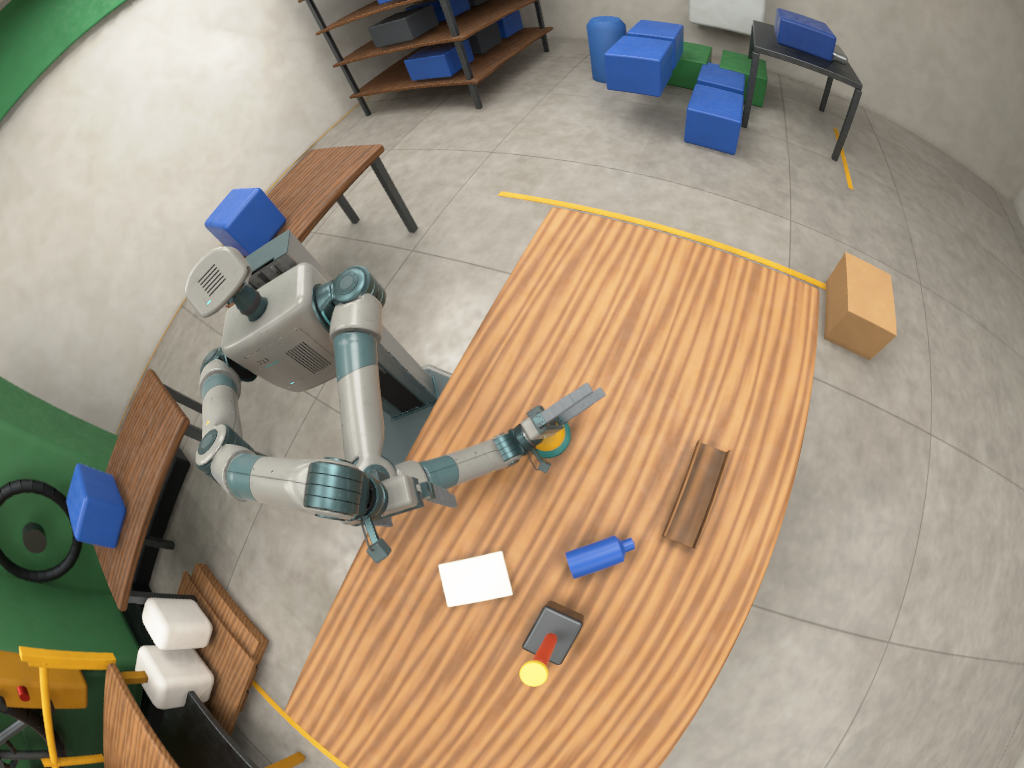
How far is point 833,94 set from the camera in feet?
8.72

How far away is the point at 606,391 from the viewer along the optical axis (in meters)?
1.04

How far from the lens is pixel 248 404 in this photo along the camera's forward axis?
234.4 centimetres

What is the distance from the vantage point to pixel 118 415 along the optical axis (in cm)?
275.0

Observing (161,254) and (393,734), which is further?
(161,254)

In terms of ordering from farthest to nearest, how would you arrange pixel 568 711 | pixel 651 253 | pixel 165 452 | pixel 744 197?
pixel 744 197, pixel 165 452, pixel 651 253, pixel 568 711

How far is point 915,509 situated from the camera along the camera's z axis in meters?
1.19

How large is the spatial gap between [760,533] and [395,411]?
1.49m

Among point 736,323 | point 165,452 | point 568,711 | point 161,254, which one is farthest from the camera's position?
point 161,254

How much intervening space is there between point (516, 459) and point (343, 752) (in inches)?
43.86

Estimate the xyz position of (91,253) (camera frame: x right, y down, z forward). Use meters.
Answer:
(-4.095, -1.271, 2.001)

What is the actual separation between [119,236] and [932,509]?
6712 millimetres

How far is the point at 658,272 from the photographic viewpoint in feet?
3.81

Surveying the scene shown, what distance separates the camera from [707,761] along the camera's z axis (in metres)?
1.01

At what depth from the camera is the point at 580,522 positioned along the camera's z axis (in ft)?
3.02

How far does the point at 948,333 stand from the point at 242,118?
682.5cm

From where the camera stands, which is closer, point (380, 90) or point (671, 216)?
point (671, 216)

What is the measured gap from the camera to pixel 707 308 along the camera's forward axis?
1077mm

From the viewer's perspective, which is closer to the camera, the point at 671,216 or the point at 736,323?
the point at 736,323

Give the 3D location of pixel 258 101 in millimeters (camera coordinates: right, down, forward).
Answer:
(-2934, -3270, 2961)

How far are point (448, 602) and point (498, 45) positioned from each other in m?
5.18

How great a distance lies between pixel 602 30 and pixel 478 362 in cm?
374.1

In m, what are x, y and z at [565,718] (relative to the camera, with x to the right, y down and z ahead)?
(0.134, 0.840, 0.714)
